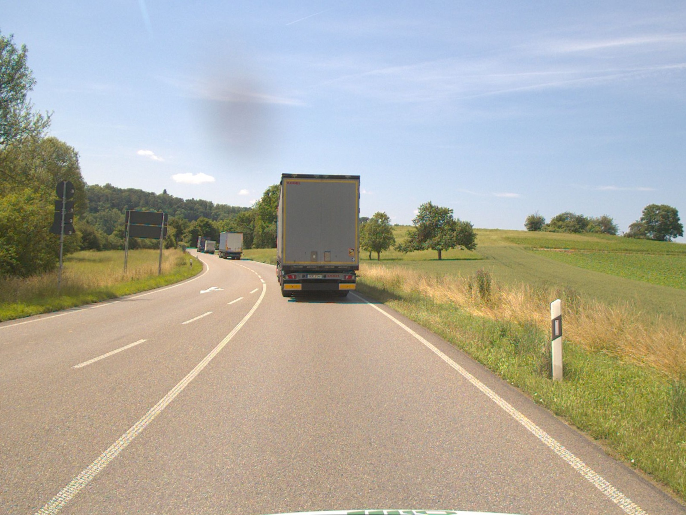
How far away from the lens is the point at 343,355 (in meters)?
10.7

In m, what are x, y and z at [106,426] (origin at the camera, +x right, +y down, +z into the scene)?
(-2.11, 1.44, 6.27)

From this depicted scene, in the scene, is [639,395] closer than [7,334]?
Yes

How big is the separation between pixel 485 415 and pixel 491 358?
11.0ft

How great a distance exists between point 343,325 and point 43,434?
374 inches

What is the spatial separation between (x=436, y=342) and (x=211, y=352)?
13.1ft

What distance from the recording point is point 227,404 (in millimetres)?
7298

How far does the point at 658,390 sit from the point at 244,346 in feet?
22.3

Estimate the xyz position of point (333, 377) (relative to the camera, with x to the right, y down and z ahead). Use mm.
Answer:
(-112, 1426, 8643)

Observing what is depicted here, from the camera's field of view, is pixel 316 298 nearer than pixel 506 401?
No

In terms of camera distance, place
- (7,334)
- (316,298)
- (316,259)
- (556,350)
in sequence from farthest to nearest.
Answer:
(316,298)
(316,259)
(7,334)
(556,350)

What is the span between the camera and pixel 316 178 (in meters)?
22.0

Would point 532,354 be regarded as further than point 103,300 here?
No

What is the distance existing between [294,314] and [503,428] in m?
12.1

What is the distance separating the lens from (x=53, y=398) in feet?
24.5

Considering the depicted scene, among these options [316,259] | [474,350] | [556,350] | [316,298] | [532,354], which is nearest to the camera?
[556,350]

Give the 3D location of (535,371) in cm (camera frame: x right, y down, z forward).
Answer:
(239, 134, 852)

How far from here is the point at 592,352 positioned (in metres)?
9.96

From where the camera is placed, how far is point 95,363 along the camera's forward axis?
982cm

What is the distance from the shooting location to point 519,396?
752 cm

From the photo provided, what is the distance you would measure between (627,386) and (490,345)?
3805 mm

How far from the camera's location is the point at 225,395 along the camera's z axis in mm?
7657

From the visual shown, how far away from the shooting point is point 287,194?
21.7 m
